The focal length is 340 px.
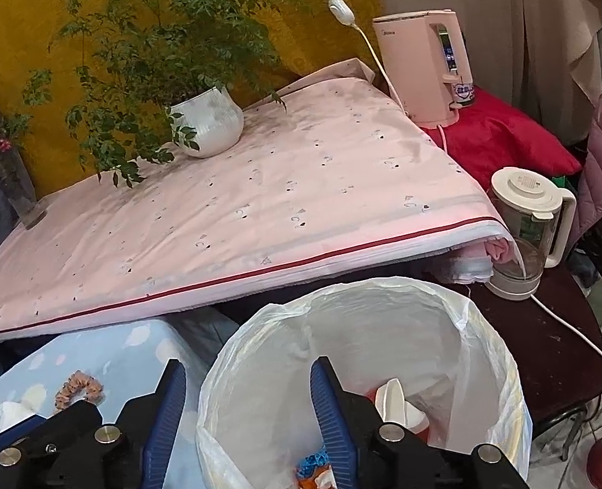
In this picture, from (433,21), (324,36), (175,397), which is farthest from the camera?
(324,36)

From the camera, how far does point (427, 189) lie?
370 millimetres

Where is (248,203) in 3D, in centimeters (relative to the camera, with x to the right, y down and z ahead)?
(-7.3, -5.8, 47.6)

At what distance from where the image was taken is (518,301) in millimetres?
557

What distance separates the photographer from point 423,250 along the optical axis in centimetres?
32.8

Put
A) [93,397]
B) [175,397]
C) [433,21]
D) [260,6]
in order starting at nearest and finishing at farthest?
1. [175,397]
2. [93,397]
3. [433,21]
4. [260,6]

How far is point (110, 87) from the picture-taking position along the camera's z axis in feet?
1.954

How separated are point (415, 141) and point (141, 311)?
0.455 metres

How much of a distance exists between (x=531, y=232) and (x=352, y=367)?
423 mm

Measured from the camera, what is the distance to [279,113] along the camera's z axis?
0.795 metres

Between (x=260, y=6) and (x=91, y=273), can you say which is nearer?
(x=91, y=273)

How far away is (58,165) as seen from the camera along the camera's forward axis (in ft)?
3.195

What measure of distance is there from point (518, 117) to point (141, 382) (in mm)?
825

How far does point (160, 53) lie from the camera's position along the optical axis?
533 mm

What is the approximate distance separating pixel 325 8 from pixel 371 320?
2.394 feet

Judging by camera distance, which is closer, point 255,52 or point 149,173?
point 255,52

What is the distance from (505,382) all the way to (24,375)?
60.4 cm

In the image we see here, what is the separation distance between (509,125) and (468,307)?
53.9 centimetres

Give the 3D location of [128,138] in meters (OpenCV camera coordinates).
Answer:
(-0.346, -0.231, 0.624)

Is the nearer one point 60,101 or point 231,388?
point 231,388

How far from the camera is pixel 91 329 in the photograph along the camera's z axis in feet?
1.345

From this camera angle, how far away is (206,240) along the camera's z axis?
1.398ft

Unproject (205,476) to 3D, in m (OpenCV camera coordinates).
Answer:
(-0.065, 0.170, 0.203)
